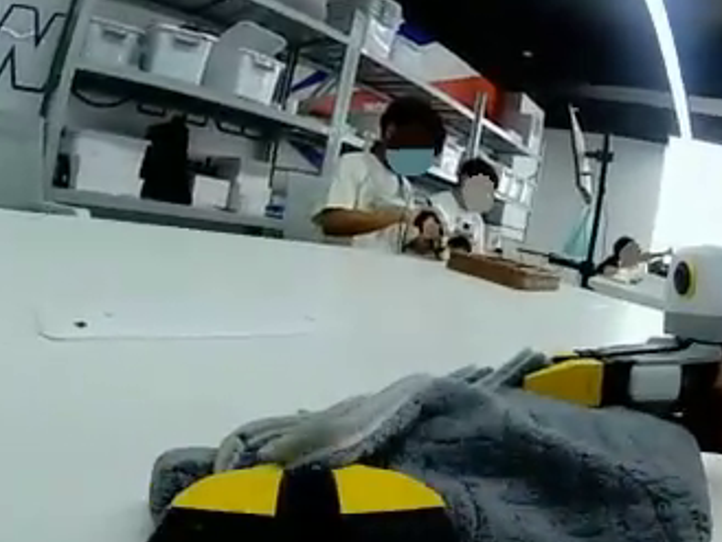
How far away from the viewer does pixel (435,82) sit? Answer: 4162 mm
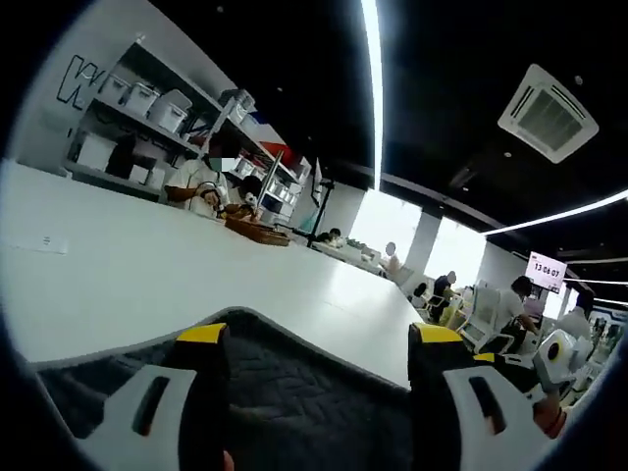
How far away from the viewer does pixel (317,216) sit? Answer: 2004 mm
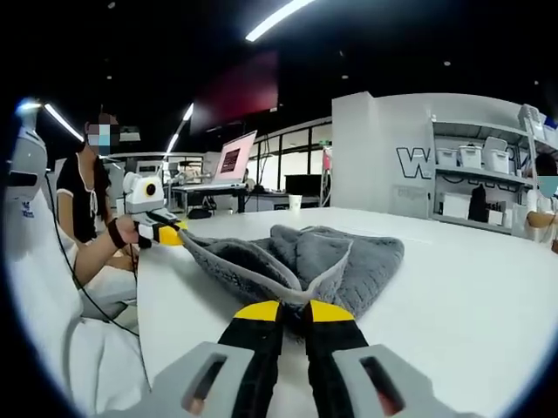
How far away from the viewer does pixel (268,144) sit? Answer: 5052 mm
